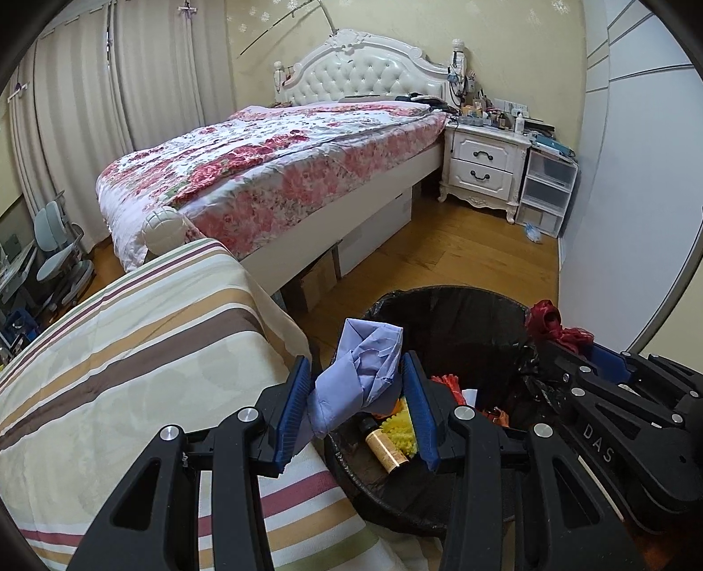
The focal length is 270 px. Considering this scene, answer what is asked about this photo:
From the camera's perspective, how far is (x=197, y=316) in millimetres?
216

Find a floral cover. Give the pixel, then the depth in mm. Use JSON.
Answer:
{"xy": [285, 156], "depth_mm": 686}

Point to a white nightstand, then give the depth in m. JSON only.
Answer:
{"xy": [485, 170], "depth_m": 1.412}

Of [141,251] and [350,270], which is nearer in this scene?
[141,251]

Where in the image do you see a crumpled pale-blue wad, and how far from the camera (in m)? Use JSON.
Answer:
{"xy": [361, 374], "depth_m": 0.110}

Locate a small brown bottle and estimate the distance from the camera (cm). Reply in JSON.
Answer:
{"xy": [387, 450], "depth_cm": 23.5}

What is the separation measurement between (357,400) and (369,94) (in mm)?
2363

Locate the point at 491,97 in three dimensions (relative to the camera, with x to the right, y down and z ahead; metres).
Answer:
(0.988, -1.353, 1.408)

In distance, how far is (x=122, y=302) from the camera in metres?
0.24

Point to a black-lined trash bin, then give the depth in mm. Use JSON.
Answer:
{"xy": [458, 307], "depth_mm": 318}

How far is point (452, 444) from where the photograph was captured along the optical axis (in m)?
0.06

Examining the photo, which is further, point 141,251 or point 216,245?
point 141,251

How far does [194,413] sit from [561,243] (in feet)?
6.27

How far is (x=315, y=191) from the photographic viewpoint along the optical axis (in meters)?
0.80

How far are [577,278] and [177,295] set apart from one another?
3.976ft

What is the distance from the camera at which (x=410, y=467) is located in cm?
23.5

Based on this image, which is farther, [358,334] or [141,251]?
[141,251]

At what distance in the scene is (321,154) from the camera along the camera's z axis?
2.481 ft

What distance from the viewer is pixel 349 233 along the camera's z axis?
3.650ft

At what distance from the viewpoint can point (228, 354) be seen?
186mm

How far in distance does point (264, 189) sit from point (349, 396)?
64.5 centimetres

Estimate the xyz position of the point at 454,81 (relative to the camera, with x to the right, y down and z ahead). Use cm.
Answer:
(70.8, -144.0, 141.5)
